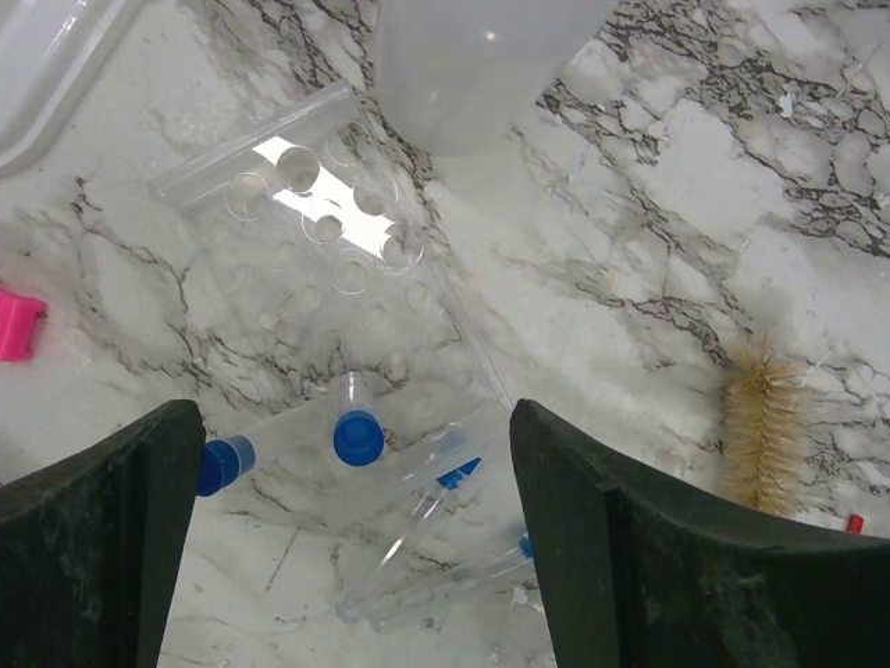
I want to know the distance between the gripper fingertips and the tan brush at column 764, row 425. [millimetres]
Roughly 167 mm.

